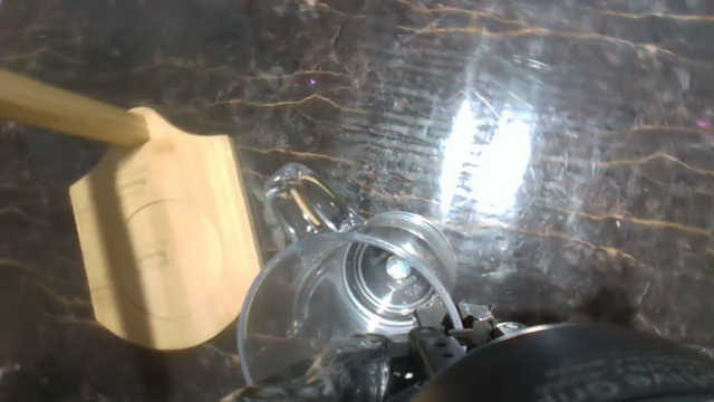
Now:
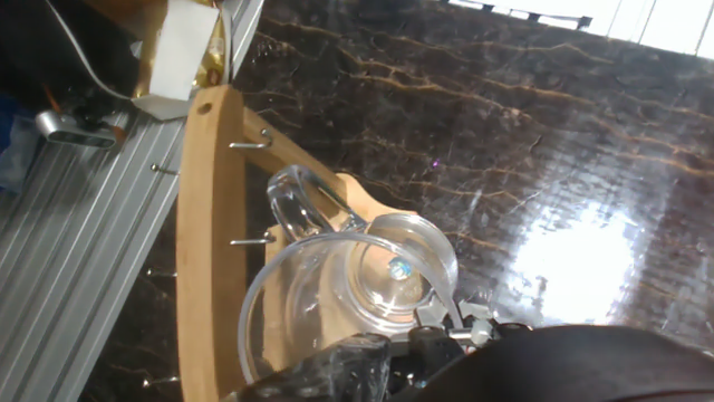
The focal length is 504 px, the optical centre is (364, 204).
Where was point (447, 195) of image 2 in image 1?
[259, 110]
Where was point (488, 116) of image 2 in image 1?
[284, 12]
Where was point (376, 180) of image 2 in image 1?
[180, 107]
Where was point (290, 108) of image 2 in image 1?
[67, 42]
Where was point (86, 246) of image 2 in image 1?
out of view
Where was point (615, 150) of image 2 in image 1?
[415, 27]
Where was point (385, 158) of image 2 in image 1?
[184, 80]
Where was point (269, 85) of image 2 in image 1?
[38, 20]
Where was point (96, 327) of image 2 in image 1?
out of view
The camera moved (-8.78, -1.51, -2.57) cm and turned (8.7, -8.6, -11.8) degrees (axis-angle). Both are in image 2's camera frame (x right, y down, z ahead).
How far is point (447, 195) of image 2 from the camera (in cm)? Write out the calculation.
Same point in image 1: (259, 110)
Lens distortion: small
Corrected for the turn = (259, 110) rotated by (-8.7, 8.6, 11.8) degrees = (350, 177)
Shift in x = 350 - 447 = -97 px
Pixels from centre = 350 - 364 = -14 px
Depth = (focal length * move right - pixels from centre * move ahead) / shift = (504 * (-8.78) - (-14) * (-2.57)) / (-97) = (-4425.12 - 35.98) / (-97) = -4461.1 / (-97) = 46.0 cm
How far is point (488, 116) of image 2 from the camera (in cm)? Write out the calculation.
Same point in image 1: (284, 12)
Lens distortion: small
Corrected for the turn = (284, 12) rotated by (-8.7, 8.6, 11.8) degrees = (393, 92)
Shift in x = 393 - 488 = -95 px
Pixels from centre = 393 - 364 = 29 px
Depth = (focal length * move right - pixels from centre * move ahead) / shift = (504 * (-8.78) - 29 * (-2.57)) / (-95) = (-4425.12 - (-74.53)) / (-95) = -4350.59 / (-95) = 45.8 cm
